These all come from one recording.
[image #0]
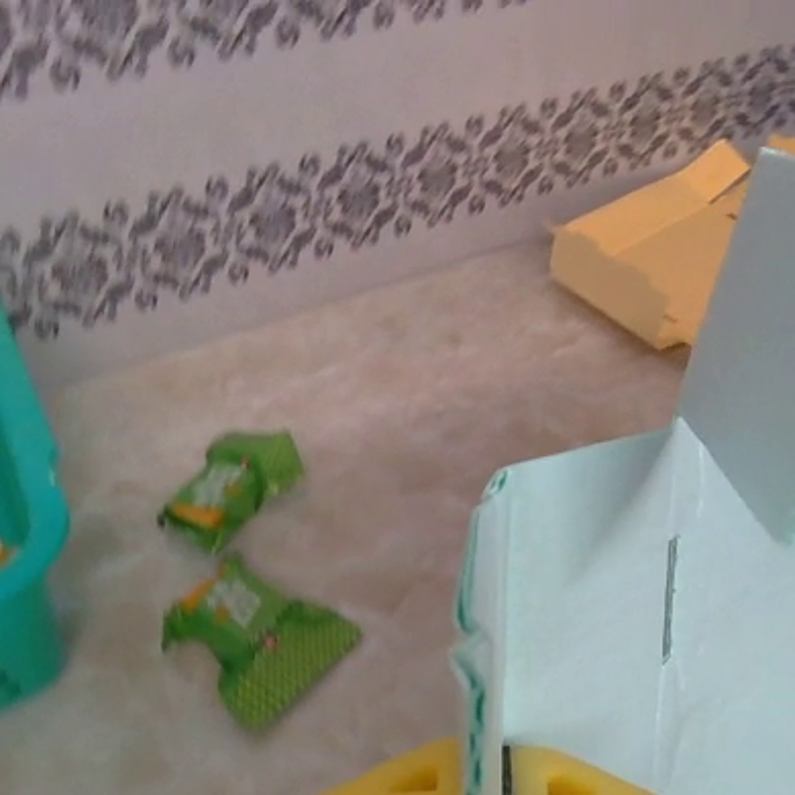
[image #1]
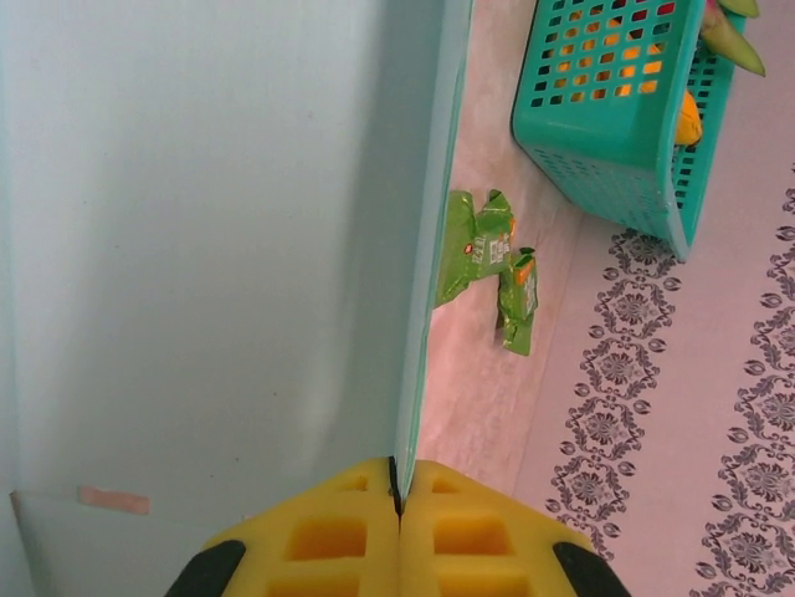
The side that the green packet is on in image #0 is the left.
